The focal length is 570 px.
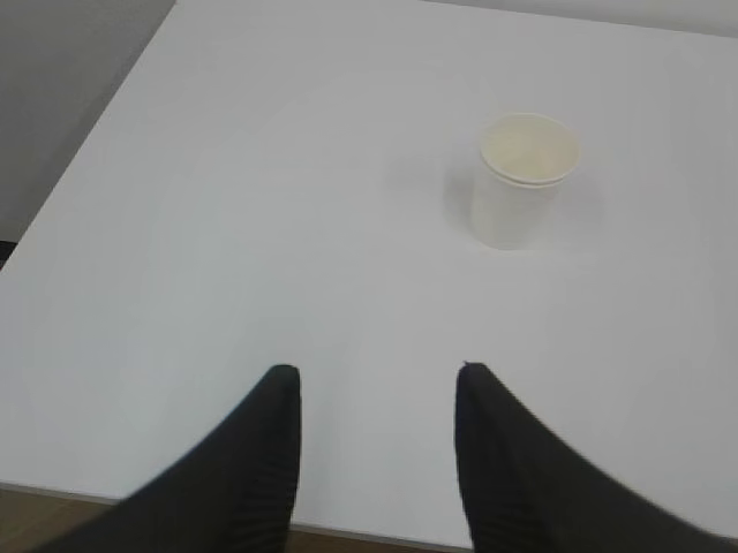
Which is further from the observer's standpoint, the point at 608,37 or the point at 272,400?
the point at 608,37

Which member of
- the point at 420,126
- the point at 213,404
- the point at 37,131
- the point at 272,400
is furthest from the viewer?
the point at 37,131

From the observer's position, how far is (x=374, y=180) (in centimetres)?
50.1

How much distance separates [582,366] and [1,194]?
984 mm

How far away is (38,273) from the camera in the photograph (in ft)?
1.386

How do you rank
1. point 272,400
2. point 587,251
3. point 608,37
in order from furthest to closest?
point 608,37 → point 587,251 → point 272,400

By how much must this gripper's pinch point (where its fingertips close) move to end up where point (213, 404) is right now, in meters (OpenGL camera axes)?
(-0.102, -0.063, -0.247)

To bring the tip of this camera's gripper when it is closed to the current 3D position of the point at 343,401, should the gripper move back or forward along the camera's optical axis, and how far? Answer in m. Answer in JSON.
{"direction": "forward", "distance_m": 0.253}

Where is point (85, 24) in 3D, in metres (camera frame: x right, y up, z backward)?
(-0.357, 0.294, -0.721)

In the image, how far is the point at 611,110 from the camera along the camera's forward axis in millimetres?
578

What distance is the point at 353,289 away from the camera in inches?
16.86

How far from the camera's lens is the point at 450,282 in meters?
0.437

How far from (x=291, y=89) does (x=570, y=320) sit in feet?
1.147

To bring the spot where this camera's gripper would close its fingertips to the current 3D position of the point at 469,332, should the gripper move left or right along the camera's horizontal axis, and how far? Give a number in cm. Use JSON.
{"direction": "right", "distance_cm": 7.1}

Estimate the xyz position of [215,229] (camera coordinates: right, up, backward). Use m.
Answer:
(-0.124, 0.023, -0.457)

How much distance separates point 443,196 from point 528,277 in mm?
104

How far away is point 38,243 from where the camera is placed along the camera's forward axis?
0.440 meters

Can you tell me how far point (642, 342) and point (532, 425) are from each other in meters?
0.366

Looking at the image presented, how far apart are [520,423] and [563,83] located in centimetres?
58.0

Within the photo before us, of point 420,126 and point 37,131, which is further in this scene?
point 37,131

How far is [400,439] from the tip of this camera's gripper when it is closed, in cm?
25.4

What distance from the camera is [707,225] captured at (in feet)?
1.601

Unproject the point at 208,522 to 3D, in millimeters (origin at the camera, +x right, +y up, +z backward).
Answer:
(-19, -31, -66)

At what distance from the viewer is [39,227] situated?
450mm

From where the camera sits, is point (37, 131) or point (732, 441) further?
point (37, 131)

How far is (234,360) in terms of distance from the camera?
388 millimetres

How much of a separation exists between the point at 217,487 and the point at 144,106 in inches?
21.22
